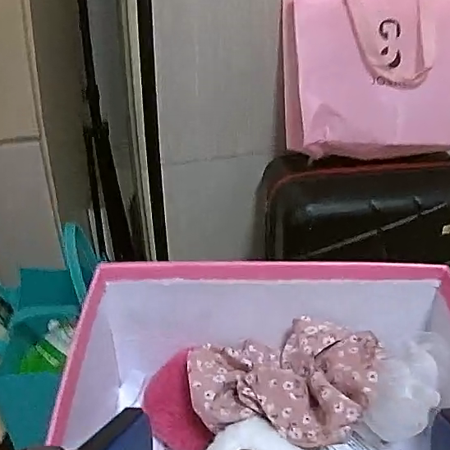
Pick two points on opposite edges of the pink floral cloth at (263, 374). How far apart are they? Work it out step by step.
Actual span ≈ 9.9 cm
Endpoints: (187, 362), (373, 393)
Span in the image = √((373 − 187)² + (393 − 362)²) = 189 px
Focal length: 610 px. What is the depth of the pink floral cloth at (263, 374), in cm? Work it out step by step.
Distance = focal length × actual span ÷ span in the image = 610 × 9.9 ÷ 189 = 32.0 cm
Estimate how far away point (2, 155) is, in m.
1.03
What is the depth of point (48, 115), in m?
1.03
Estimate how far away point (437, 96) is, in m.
0.92
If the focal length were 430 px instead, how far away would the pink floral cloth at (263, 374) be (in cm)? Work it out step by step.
Distance = focal length × actual span ÷ span in the image = 430 × 9.9 ÷ 189 = 22.5 cm
